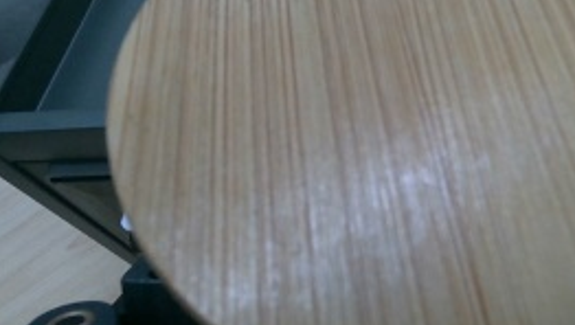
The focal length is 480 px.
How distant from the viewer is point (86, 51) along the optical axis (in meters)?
0.240

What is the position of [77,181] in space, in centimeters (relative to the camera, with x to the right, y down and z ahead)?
(-8.4, 0.8, 20.7)

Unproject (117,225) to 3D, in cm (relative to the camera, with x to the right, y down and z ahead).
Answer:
(-8.3, 3.1, 24.9)

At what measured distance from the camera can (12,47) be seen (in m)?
1.641

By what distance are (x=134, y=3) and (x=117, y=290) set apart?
0.161m

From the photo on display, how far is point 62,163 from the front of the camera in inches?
8.16

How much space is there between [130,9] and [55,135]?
92 millimetres

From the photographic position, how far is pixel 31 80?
22.2 cm

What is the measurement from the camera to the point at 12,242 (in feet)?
1.105

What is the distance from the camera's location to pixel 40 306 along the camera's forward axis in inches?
11.84

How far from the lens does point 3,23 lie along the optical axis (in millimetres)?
1733

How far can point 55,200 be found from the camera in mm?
233

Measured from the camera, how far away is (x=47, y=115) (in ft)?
0.624

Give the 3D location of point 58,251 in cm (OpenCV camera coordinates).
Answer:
(-14.3, 5.7, 32.2)
